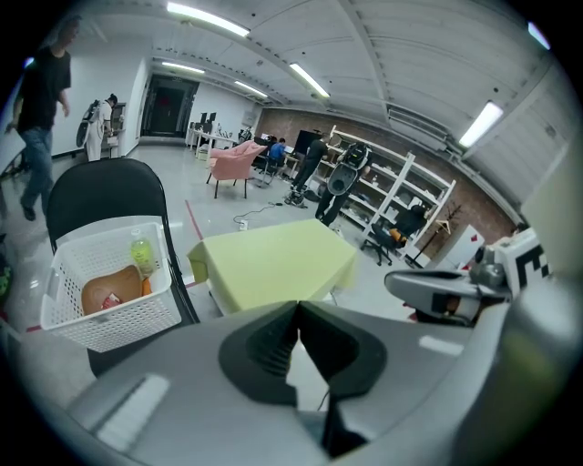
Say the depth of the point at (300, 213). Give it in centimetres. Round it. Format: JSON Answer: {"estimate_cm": 242}
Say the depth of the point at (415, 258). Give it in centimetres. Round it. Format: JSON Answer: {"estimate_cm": 252}
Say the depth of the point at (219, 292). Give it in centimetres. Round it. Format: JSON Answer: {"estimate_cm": 54}
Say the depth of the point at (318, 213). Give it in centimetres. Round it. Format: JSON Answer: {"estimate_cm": 220}
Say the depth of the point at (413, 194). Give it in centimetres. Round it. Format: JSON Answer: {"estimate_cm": 255}
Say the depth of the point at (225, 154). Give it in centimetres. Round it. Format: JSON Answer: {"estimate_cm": 181}
